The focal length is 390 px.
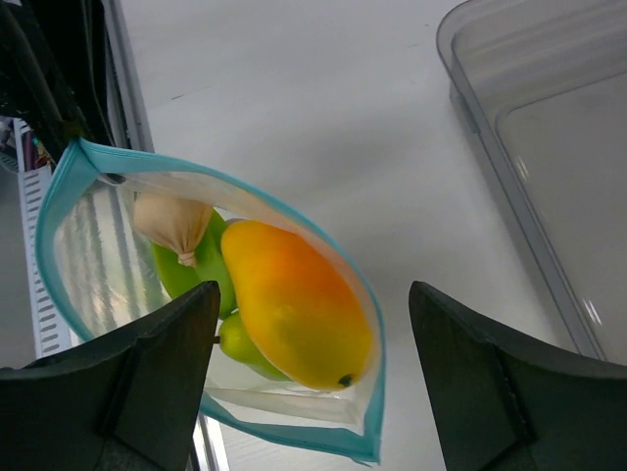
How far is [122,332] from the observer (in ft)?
0.308

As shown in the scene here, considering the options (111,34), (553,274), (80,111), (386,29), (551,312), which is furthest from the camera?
(111,34)

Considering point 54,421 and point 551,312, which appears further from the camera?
point 551,312

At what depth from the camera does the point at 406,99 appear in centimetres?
41.0

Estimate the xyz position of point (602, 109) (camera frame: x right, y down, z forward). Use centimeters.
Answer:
(28.2, -12.9, 37.6)

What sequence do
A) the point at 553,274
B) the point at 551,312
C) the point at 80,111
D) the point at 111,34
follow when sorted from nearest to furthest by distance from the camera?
1. the point at 80,111
2. the point at 553,274
3. the point at 551,312
4. the point at 111,34

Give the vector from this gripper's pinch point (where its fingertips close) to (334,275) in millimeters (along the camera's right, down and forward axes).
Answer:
(10, -1, 45)

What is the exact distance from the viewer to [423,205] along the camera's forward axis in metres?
0.378

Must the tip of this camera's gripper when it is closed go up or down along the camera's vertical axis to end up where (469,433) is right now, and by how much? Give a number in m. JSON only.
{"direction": "down", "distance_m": 0.027}

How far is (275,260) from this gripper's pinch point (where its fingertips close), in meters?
0.049

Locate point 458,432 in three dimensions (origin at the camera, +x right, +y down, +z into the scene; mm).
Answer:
(37, 50, 99)

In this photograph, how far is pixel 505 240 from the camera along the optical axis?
14.09 inches

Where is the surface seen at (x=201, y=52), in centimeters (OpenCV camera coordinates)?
(-14.2, -22.8, 46.5)

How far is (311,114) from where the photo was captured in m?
0.422

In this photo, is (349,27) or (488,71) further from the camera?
(349,27)

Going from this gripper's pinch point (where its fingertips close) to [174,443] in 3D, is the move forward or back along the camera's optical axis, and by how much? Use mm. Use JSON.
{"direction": "back", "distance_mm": 47}

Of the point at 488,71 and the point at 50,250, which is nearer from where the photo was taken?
the point at 50,250

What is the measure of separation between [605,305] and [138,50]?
582 millimetres

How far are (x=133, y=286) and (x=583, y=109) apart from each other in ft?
1.614

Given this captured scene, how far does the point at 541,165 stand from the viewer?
1.216 ft

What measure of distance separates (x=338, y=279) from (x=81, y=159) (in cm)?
12.2

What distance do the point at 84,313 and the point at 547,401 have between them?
442 millimetres

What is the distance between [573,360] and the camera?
0.074m

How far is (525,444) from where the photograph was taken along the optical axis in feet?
0.223

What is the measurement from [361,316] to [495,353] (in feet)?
0.376

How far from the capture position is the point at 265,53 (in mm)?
451
